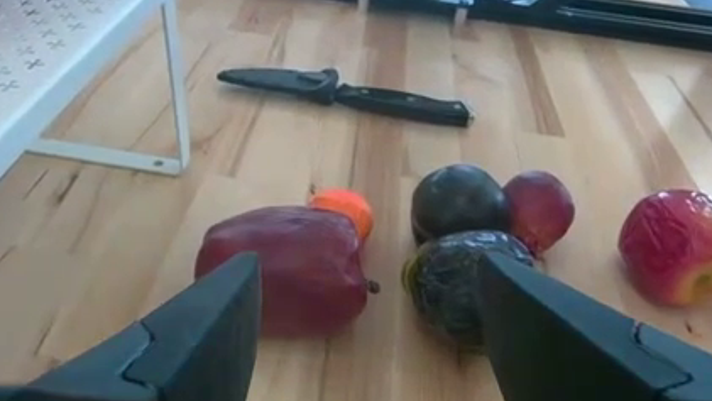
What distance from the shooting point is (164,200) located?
0.341 meters

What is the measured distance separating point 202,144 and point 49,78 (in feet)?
0.663

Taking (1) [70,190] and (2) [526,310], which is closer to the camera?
(2) [526,310]

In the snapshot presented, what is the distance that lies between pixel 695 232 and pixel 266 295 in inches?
8.90

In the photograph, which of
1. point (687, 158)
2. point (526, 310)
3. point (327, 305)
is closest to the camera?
point (526, 310)

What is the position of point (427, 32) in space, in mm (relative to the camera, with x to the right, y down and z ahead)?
(73, -173, 565)

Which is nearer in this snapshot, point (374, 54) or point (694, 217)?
point (694, 217)

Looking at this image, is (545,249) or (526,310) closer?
(526,310)

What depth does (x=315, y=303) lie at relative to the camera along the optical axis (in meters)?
0.253

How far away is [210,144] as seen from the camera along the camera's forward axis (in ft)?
1.271

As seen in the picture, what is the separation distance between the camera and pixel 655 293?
1.044 ft

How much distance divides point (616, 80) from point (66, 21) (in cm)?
48.7

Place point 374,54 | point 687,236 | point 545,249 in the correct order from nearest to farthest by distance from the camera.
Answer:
1. point 687,236
2. point 545,249
3. point 374,54

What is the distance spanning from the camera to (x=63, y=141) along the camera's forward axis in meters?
0.370

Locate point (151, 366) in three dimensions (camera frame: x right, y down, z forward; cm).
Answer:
(-2.3, 1.9, 6.1)

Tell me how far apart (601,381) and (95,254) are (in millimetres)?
292

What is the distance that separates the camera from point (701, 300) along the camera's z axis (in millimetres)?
321

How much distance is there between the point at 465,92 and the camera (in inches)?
19.03

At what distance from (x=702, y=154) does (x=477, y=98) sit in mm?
183

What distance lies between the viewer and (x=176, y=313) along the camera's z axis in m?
0.075

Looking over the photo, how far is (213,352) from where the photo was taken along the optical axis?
0.072 m

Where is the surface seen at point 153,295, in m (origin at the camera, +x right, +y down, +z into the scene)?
(-0.108, 0.050, 0.288)

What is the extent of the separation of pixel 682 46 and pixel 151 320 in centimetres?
68.5
